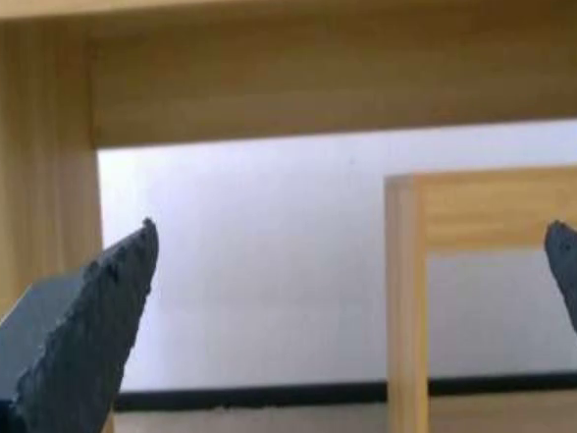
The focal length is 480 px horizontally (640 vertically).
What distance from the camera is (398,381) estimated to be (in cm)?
87.2

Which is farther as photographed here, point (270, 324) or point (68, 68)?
point (270, 324)

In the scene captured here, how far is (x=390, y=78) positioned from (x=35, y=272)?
728 millimetres

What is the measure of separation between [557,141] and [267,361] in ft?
3.03

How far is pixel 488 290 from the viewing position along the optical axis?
124.9 centimetres

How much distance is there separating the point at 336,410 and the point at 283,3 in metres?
0.85

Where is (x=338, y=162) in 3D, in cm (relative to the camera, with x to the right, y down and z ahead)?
(13.6, -11.0, 130.6)

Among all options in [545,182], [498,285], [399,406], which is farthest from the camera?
[498,285]

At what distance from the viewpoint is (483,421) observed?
0.93 m

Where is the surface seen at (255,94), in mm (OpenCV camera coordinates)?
(-70, -192, 1013)

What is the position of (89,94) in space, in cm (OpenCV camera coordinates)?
(-43.1, -19.6, 105.2)

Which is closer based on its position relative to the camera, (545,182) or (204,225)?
(545,182)

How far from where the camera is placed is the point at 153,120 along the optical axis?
3.407ft

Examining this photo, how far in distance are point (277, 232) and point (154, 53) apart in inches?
19.21

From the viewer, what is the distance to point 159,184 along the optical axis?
135.1cm

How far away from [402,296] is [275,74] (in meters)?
0.45

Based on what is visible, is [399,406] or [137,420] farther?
[137,420]

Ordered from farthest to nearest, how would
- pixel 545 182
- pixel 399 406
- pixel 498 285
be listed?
pixel 498 285
pixel 399 406
pixel 545 182

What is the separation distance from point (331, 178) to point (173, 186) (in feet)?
1.46

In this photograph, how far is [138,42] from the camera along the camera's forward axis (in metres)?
1.03

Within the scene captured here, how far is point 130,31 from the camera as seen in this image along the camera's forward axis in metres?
1.02

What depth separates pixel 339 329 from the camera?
1.31 meters

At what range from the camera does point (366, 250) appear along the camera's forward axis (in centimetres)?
130.5
